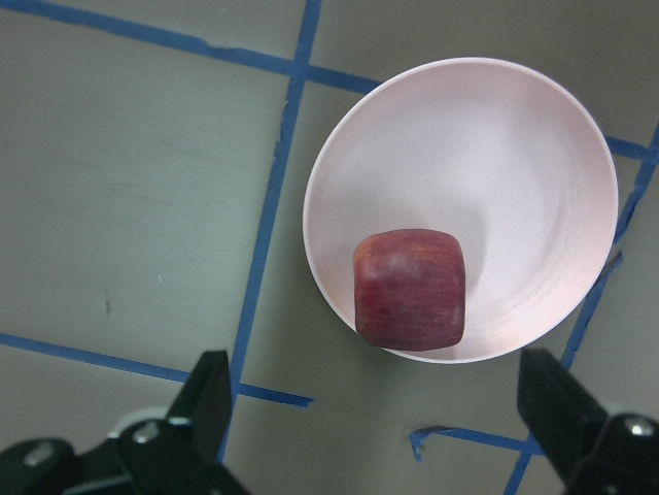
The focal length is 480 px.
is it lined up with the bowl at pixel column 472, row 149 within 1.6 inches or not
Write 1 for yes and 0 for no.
0
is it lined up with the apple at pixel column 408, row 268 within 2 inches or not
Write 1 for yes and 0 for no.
1
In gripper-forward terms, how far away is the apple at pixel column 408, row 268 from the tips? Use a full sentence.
Depth-wise, along the approach, the apple at pixel column 408, row 268 lies in front of the fingers by 11.1 centimeters.
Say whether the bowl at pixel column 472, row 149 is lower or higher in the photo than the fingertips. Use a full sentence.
The bowl at pixel column 472, row 149 is higher in the photo.
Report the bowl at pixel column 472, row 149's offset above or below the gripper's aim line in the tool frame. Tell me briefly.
It's 6.8 centimeters up in the gripper's frame.
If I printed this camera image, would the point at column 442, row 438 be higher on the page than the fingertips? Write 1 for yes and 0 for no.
0.
